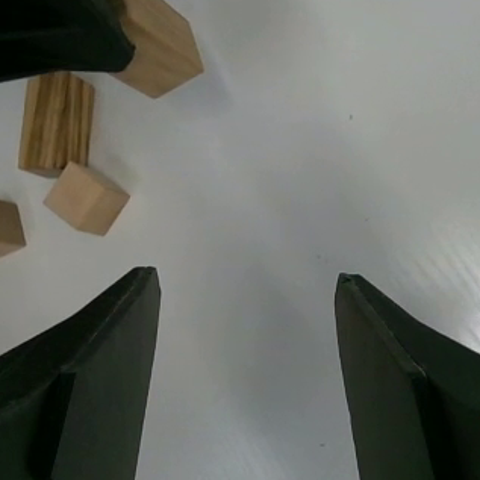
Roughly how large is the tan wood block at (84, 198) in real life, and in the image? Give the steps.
Real size: about 3.9 cm
Edges: (58, 181), (115, 219)
Size in the image = sqrt((115 - 58)^2 + (219 - 181)^2) = 69 px
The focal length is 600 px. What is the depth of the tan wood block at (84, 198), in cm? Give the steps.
Distance from the camera = focal length * real size / size in the image = 600 * 3.9 / 69 = 33.9 cm
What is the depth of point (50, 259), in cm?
36.6
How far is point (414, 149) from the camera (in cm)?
31.5
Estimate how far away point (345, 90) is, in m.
0.332
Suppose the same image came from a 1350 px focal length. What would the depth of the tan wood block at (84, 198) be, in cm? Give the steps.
Distance from the camera = focal length * real size / size in the image = 1350 * 3.9 / 69 = 76.3 cm
